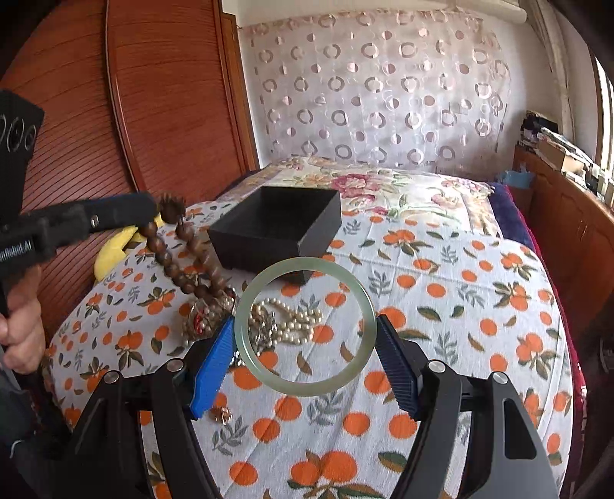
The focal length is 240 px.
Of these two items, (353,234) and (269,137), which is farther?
(269,137)

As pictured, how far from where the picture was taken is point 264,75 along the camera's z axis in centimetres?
171.1

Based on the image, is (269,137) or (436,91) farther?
(269,137)

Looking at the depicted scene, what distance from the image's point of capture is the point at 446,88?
1.250 meters

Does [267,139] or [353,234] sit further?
[267,139]

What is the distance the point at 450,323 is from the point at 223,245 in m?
0.260

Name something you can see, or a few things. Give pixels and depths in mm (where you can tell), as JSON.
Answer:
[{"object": "pearl necklace", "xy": [296, 323]}, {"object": "wooden beads", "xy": [169, 269]}, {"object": "pale green bangle", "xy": [303, 264]}, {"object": "wooden panel", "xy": [154, 115], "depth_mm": 708}, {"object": "open black box", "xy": [276, 230], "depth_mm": 350}]

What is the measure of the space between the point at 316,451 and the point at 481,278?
9.76 inches

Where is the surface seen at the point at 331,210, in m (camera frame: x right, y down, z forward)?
(0.032, -0.059, 0.285)

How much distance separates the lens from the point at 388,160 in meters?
1.871

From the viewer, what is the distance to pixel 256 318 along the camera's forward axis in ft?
0.736

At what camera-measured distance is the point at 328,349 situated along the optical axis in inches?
7.54

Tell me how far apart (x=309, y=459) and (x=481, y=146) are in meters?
2.210

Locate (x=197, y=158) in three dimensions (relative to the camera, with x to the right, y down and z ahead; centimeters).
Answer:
(-53.9, -50.3, 101.6)

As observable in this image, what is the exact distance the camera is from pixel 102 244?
654 millimetres

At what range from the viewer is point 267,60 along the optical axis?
159.7 centimetres

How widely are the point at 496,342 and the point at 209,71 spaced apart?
147.0 cm

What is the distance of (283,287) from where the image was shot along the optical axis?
25.6 centimetres
